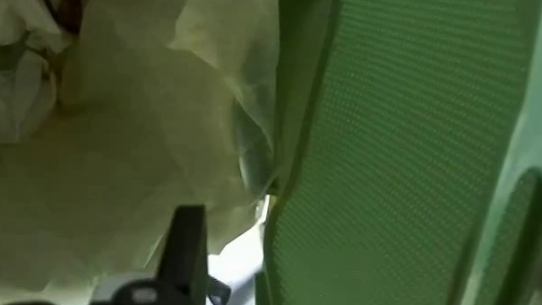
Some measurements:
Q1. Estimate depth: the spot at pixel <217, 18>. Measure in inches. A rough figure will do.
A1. 12 in

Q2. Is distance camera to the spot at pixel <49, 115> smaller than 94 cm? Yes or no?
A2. yes

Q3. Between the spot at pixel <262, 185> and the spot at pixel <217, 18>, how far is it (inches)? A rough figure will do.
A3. 4 in

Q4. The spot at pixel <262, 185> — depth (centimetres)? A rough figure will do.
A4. 34 cm

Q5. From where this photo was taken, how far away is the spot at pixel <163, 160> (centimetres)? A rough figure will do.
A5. 36 cm

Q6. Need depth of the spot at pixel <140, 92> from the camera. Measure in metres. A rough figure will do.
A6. 0.38 m

